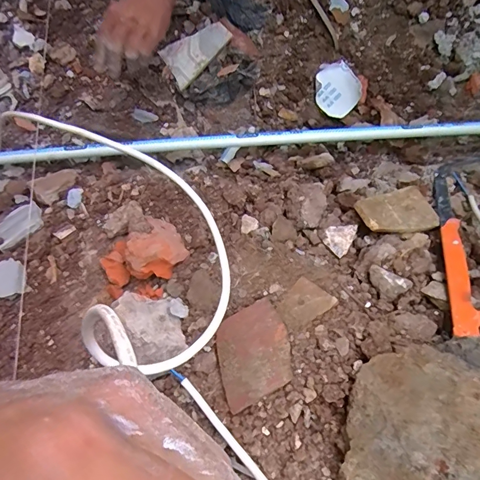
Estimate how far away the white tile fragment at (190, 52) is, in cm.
75.4
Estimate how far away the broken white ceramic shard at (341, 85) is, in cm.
80.4
